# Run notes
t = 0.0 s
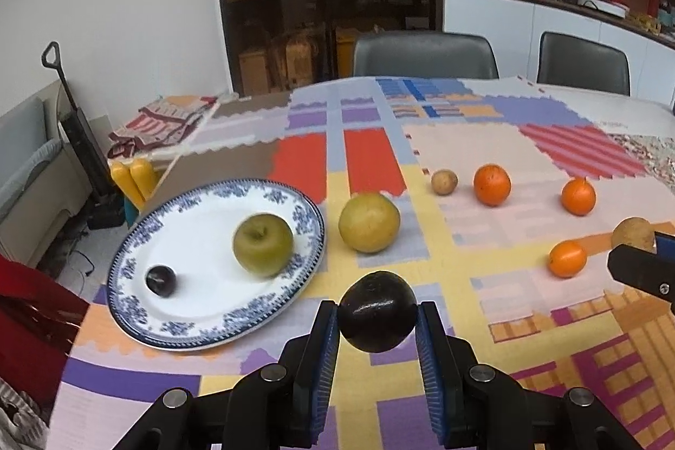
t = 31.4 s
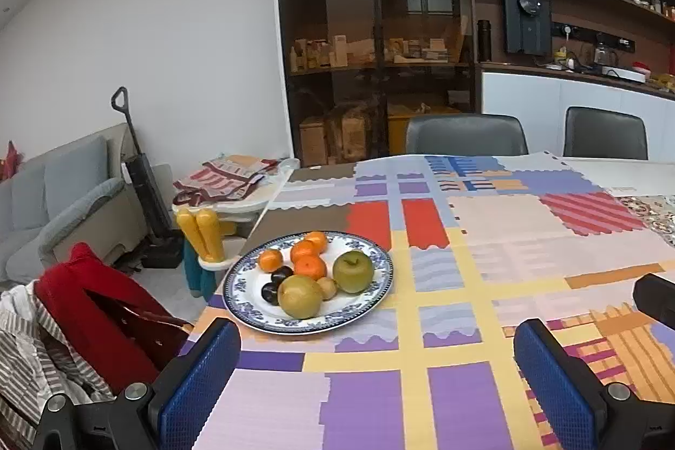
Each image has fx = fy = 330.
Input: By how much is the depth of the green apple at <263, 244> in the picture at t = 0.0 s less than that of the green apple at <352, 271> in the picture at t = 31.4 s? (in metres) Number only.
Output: 0.133
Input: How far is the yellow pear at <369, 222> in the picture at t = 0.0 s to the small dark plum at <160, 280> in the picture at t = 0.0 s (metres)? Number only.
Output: 0.177
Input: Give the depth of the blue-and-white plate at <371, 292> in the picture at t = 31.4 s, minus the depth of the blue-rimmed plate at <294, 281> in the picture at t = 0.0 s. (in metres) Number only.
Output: 0.136
